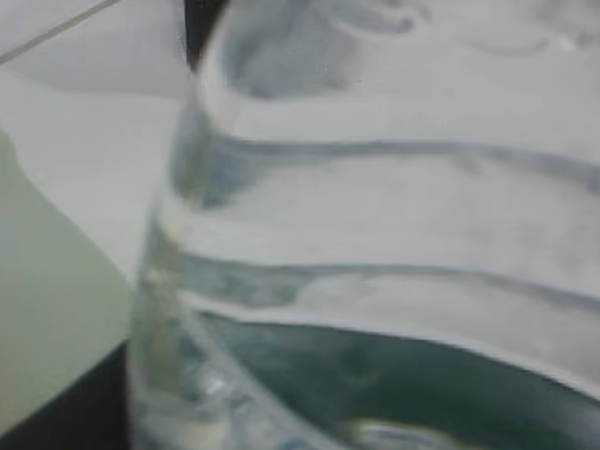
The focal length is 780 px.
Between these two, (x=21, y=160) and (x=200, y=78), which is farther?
(x=200, y=78)

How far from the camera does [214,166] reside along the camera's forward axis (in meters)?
0.243

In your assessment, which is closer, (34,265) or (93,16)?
(34,265)

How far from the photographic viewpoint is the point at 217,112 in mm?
262

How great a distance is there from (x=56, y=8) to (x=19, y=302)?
0.158 meters

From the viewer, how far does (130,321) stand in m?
0.207

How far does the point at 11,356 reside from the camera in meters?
0.198

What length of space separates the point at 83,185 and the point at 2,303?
5.0cm

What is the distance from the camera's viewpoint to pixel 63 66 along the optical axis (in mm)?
294

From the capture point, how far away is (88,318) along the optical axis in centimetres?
20.8

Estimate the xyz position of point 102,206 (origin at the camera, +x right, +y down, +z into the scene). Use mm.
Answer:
(-58, -6, 240)

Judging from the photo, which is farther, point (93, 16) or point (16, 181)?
point (93, 16)

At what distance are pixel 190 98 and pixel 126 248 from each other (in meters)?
0.073

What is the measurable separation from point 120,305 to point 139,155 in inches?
2.51

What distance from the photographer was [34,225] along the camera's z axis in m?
0.232

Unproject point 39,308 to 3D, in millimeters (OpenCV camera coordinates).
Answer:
(-65, 20, 209)

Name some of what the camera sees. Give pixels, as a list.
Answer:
- bottle (477, 205)

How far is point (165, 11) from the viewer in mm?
327
